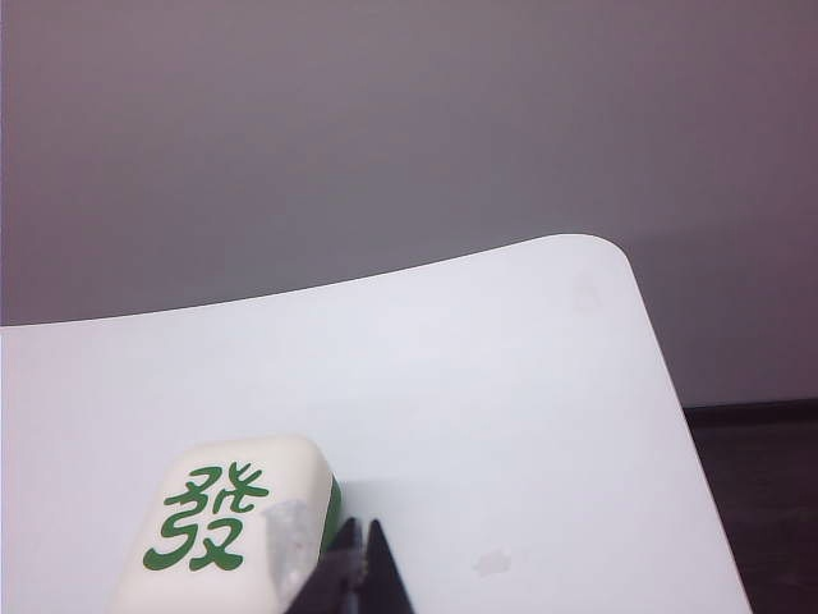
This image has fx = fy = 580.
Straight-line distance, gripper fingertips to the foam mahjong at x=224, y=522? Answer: 19.4 cm
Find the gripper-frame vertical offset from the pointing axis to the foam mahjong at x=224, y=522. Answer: 13.9 cm down
